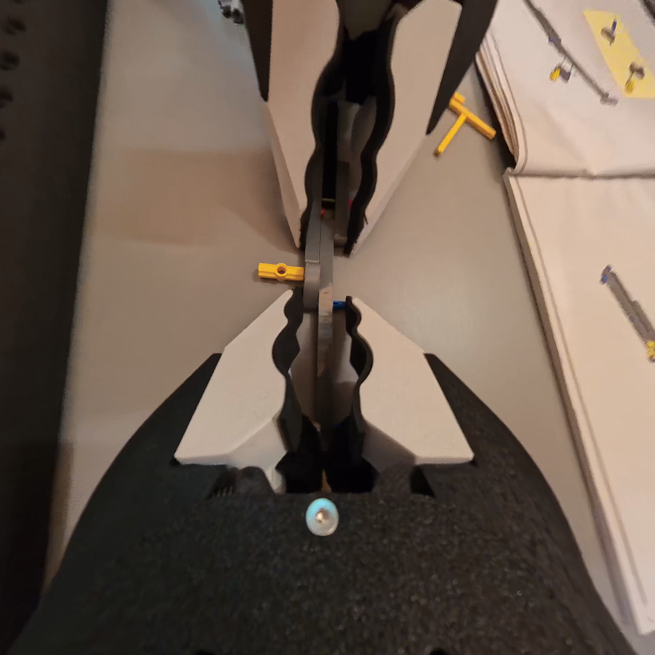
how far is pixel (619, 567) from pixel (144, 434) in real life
23.9 cm or so.
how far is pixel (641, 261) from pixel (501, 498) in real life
24.2 cm or so.
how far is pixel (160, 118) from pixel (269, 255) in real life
10.4 cm or so.
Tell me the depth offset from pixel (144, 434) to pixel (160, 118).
9.3 cm farther.
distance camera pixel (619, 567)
It's roughly 14.7 cm from the lens.
